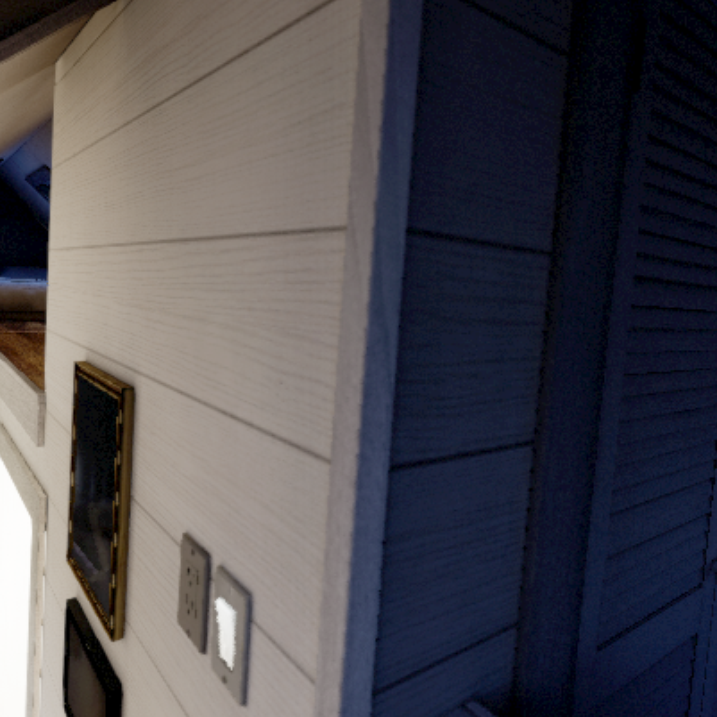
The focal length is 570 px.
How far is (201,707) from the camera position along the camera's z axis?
78 centimetres

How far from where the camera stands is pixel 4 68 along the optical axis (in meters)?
1.11

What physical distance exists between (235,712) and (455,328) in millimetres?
531

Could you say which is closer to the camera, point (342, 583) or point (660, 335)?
point (342, 583)

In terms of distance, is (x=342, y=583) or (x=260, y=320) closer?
(x=342, y=583)

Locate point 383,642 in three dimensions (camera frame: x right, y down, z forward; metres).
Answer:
(0.02, 0.27, 0.57)

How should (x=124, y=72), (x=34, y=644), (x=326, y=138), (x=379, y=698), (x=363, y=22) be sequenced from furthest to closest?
(x=34, y=644) → (x=124, y=72) → (x=379, y=698) → (x=326, y=138) → (x=363, y=22)

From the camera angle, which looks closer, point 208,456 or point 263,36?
point 263,36

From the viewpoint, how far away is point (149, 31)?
906 mm

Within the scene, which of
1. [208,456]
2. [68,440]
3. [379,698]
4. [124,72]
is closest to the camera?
[379,698]

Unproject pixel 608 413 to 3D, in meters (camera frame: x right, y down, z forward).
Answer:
(0.33, 0.07, 0.80)

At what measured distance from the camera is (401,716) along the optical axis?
60 cm

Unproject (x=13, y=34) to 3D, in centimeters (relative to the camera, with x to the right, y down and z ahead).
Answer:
(-59, -56, 91)

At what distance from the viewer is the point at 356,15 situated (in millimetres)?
503

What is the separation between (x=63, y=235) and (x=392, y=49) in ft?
3.95

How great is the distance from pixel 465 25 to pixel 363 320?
11.9 inches

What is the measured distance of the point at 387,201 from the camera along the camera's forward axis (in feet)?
1.57

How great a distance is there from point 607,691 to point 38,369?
1916 mm

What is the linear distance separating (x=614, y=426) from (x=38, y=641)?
1588 millimetres

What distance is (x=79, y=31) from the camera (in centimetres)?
124

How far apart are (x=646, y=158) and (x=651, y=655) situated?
79 cm

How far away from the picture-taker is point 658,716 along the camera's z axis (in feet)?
3.45

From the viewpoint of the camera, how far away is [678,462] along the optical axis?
3.22 ft
